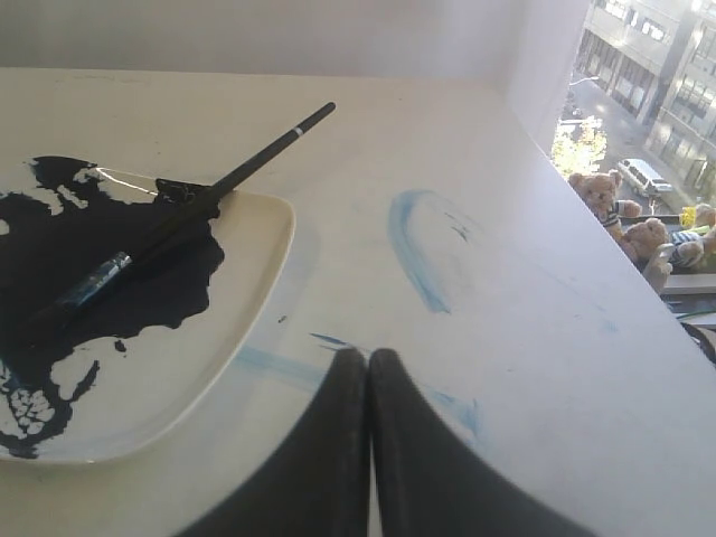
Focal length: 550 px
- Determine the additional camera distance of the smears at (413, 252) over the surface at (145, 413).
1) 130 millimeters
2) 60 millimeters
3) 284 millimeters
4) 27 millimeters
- 1) 130 millimeters
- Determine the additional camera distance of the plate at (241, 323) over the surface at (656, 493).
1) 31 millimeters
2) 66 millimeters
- 2) 66 millimeters
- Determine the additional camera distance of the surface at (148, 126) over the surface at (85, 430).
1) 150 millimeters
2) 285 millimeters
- 2) 285 millimeters
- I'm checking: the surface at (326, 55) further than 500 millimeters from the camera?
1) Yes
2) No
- 1) Yes
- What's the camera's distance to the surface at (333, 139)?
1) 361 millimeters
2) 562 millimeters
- 2) 562 millimeters
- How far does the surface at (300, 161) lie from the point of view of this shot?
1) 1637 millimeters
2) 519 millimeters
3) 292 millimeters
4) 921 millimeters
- 2) 519 millimeters
